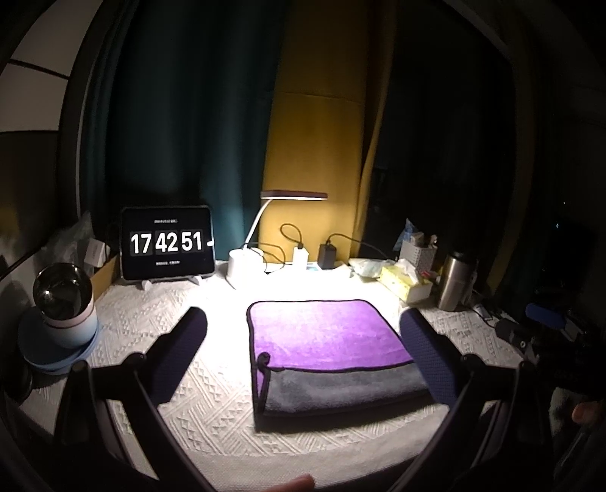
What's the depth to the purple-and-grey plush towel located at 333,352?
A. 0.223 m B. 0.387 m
B
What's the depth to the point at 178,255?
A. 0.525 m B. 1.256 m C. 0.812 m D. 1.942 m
A
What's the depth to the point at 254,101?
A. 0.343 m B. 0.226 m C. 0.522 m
C
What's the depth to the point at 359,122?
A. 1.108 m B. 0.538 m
B
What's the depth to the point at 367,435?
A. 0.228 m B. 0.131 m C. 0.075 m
A
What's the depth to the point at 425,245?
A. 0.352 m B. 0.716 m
B
